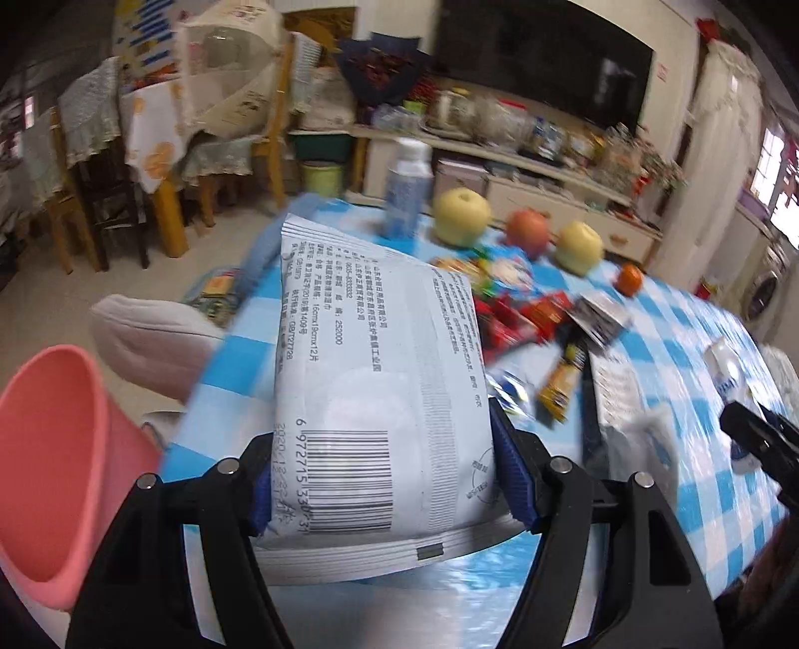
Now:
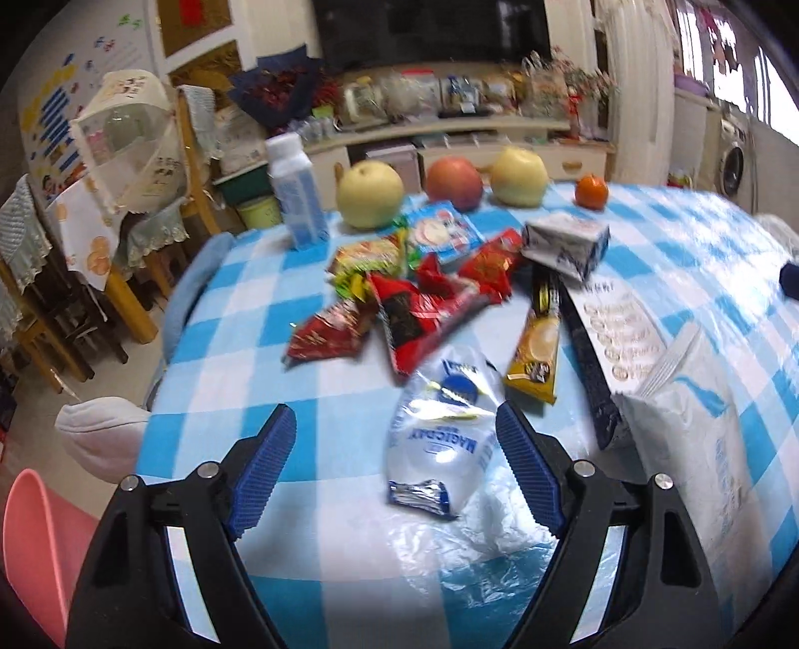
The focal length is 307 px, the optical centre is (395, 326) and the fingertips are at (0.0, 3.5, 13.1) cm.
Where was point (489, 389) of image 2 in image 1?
[527, 398]
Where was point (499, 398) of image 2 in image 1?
[532, 406]
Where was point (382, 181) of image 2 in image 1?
[477, 212]
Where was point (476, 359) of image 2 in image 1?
[521, 376]
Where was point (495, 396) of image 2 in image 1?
[530, 404]
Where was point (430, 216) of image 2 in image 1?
[507, 257]
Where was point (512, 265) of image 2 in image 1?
[560, 321]
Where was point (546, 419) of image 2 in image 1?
[553, 432]
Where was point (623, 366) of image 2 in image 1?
[612, 414]
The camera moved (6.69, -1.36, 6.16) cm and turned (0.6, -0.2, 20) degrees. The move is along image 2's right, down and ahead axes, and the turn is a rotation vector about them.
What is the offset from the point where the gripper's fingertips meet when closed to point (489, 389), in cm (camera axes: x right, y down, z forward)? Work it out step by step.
Match in image 1: (527, 398)
Lens distortion: too large to triangulate
Estimated depth ~ 15.9 cm
Right of the camera ~ 5.2 cm
Down from the camera ~ 3.4 cm
From the fingertips = (right, down, depth) - fingertips = (5.2, 3.4, 15.9) - (0.0, 3.5, 13.1) = (5.2, -0.1, 2.8) cm
Between the fingers? no
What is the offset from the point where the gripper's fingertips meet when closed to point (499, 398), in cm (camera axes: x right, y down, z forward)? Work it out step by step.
Match in image 1: (532, 406)
Lens distortion: too large to triangulate
Estimated depth ~ 15.7 cm
Right of the camera ~ 5.7 cm
Down from the camera ~ 3.9 cm
From the fingertips = (right, down, depth) - fingertips = (5.7, 3.9, 15.7) - (0.0, 3.5, 13.1) = (5.7, 0.4, 2.6) cm
Between the fingers? no
